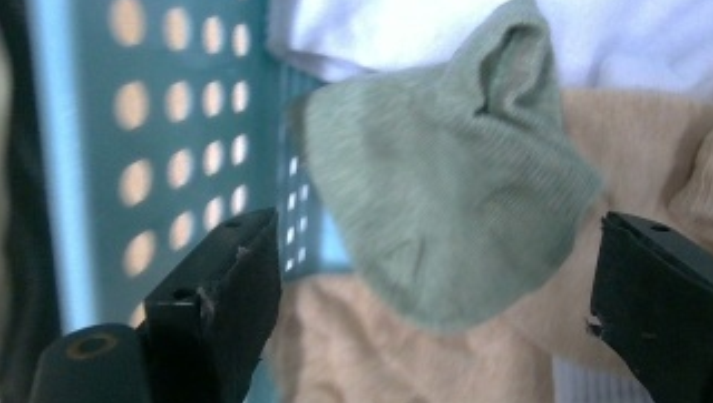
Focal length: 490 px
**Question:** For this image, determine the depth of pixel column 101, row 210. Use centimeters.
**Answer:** 9

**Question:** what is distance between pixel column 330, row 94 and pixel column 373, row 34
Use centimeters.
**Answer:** 2

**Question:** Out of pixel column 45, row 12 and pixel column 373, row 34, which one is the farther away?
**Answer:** pixel column 373, row 34

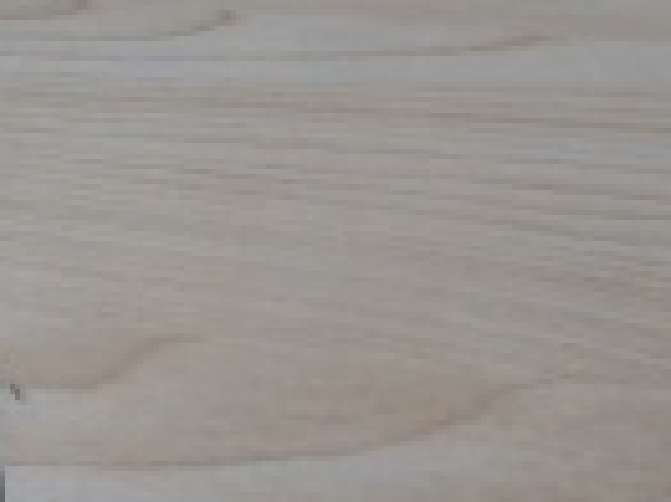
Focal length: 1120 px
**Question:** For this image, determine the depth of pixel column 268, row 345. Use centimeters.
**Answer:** 17

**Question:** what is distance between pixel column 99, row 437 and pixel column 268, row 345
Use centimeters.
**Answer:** 3

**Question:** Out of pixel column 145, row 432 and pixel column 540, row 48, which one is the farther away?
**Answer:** pixel column 540, row 48

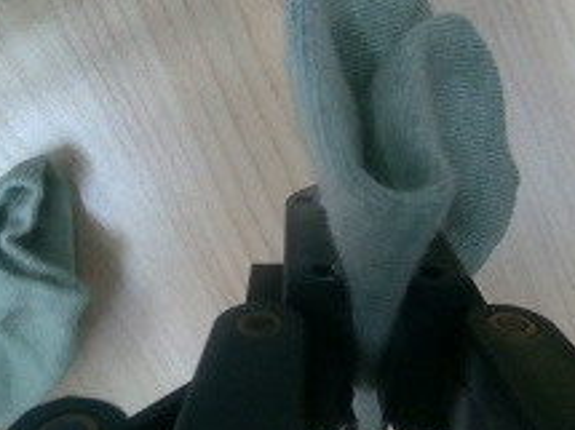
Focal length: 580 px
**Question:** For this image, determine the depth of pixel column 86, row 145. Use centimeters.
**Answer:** 20

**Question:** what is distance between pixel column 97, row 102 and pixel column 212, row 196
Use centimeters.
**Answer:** 5

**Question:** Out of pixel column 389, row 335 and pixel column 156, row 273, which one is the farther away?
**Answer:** pixel column 156, row 273

